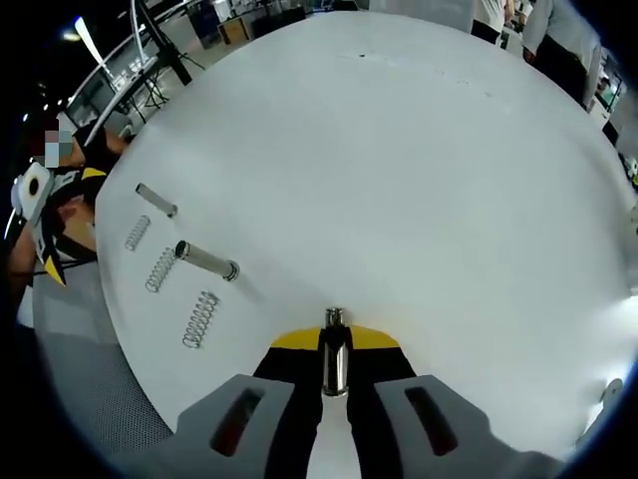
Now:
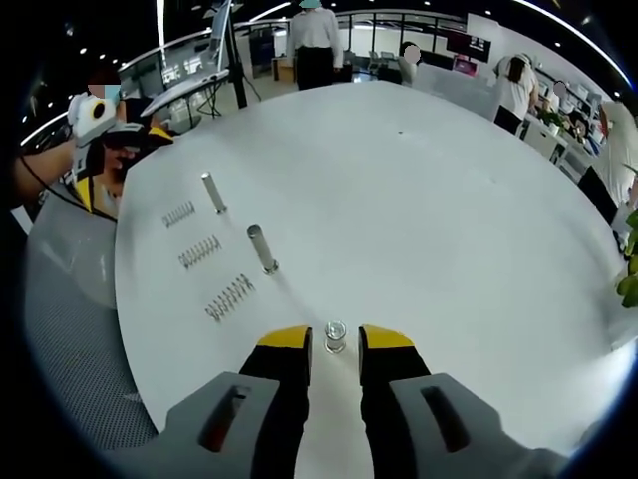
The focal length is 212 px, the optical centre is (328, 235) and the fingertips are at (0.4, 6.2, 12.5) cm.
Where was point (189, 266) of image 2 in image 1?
[159, 289]
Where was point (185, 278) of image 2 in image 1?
[159, 304]
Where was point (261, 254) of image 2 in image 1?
[212, 267]
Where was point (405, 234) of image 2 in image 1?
[390, 180]
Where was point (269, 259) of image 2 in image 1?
[225, 267]
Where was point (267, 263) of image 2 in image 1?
[224, 271]
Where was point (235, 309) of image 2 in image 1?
[209, 330]
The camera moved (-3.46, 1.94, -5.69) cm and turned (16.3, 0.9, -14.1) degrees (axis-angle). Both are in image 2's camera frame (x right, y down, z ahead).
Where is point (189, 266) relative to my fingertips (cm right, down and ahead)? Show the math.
In image 1: (159, 289)
Lens distortion: too large to triangulate
Depth ≈ 20.0 cm
Right of the camera ≈ -15.6 cm
Down from the camera ≈ 3.6 cm
Offset = (right, down, depth) - fingertips = (-15.6, 3.6, 20.0) - (0.4, 6.2, 12.5) = (-16.0, -2.6, 7.5) cm
Between the fingers? no
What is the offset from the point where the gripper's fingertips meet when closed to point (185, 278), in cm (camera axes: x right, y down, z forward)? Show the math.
In image 1: (159, 304)
Lens distortion: too large to triangulate
Depth ≈ 19.0 cm
Right of the camera ≈ -15.6 cm
Down from the camera ≈ 4.8 cm
Offset = (right, down, depth) - fingertips = (-15.6, 4.8, 19.0) - (0.4, 6.2, 12.5) = (-16.0, -1.4, 6.5) cm
Between the fingers? no
